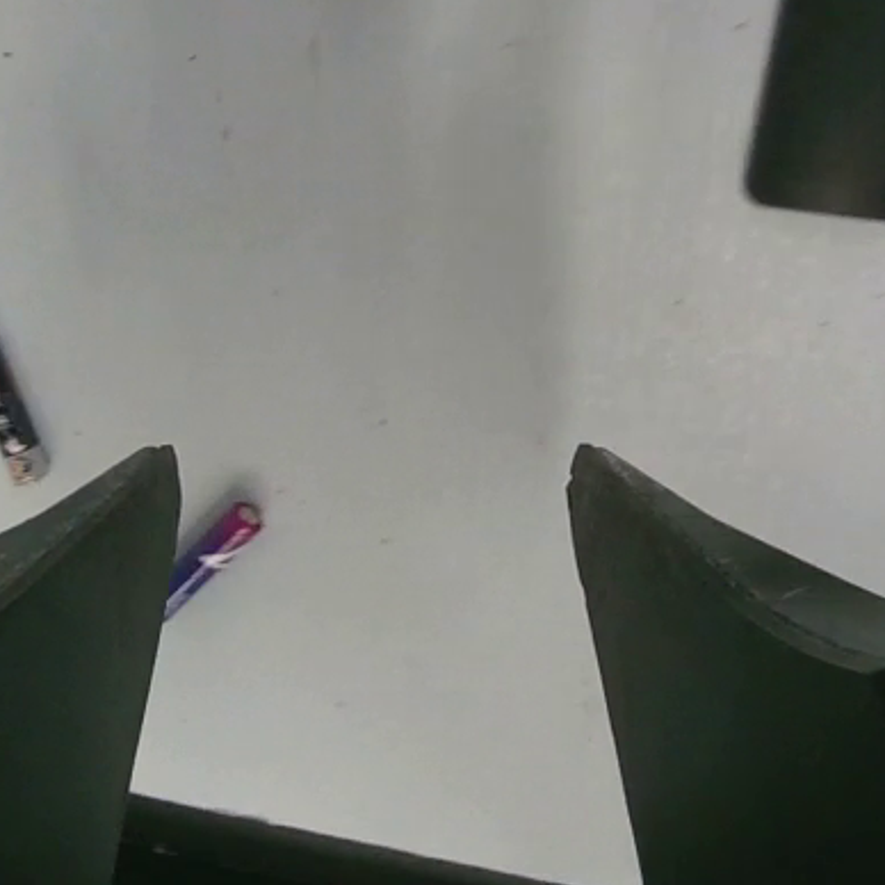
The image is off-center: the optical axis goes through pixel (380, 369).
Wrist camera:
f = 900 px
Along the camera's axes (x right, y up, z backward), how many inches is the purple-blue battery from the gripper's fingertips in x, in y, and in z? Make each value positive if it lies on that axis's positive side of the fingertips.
-1.7, -1.3, -3.6
